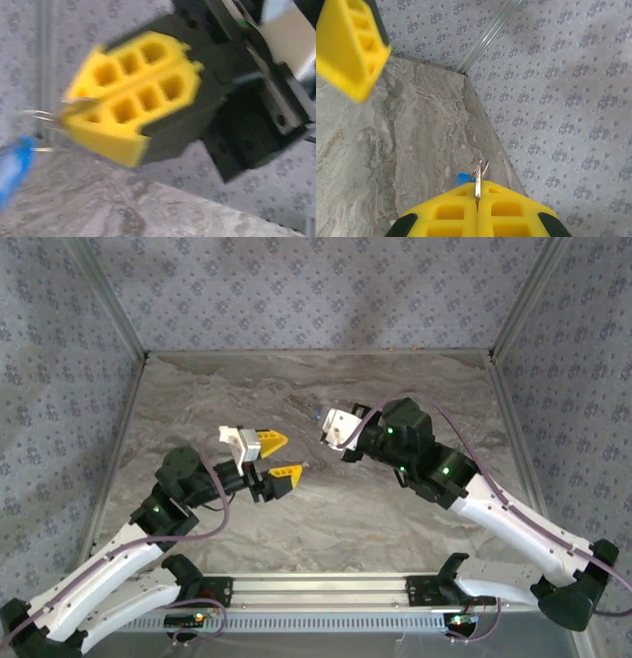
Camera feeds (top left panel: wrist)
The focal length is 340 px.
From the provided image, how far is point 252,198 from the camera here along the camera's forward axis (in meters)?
0.785

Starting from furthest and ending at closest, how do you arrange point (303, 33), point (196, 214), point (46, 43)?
point (46, 43) → point (196, 214) → point (303, 33)

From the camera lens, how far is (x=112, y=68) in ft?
0.506

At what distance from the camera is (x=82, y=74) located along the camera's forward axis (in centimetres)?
15.3

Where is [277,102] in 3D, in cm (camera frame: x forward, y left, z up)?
(15.2, -5.4, 0.7)

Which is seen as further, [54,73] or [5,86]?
[54,73]

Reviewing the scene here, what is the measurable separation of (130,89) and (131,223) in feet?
1.722

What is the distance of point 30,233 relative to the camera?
554mm

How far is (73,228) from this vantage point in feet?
1.920

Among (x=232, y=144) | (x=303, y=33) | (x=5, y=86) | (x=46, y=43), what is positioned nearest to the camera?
(x=303, y=33)

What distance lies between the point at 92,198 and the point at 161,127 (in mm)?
581

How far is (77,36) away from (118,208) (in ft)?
1.482

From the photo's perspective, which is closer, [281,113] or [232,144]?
[281,113]

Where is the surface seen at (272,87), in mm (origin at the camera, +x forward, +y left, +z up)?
(154, -52, 14)

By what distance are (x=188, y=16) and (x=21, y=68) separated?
31.02 inches

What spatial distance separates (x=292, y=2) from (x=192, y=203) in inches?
25.43

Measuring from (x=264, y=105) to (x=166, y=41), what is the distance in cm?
5.5

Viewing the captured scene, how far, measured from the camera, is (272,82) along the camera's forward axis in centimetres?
15.5

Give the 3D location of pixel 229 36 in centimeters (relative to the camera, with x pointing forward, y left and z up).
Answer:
(15.4, -3.2, 3.6)

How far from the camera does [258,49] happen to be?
0.158 metres

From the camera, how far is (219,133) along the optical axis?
7.28 inches

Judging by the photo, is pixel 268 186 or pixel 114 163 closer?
pixel 268 186

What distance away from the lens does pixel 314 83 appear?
0.186 metres
